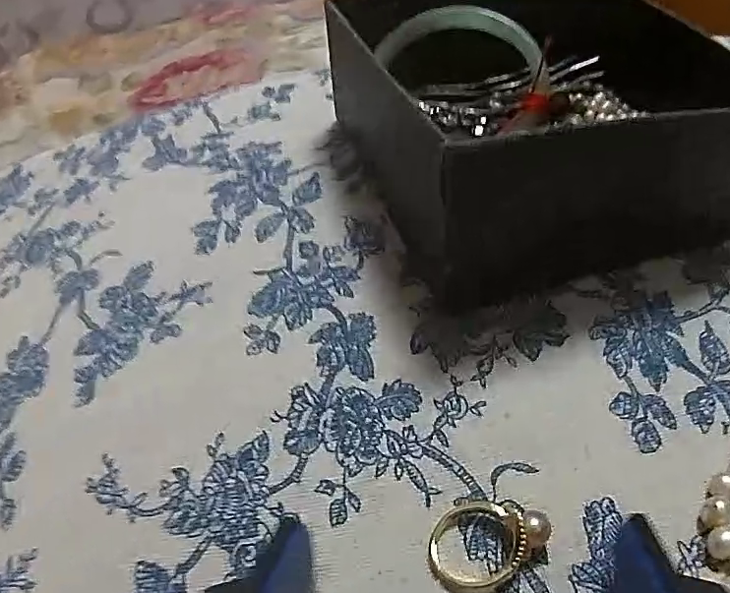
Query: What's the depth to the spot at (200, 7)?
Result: ~182.9 cm
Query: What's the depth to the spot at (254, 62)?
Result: ~103.6 cm
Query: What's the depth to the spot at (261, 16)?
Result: ~122.4 cm
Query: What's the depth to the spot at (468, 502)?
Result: ~13.2 cm
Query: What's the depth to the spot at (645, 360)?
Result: ~15.5 cm
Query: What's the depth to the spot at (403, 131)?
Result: ~15.9 cm
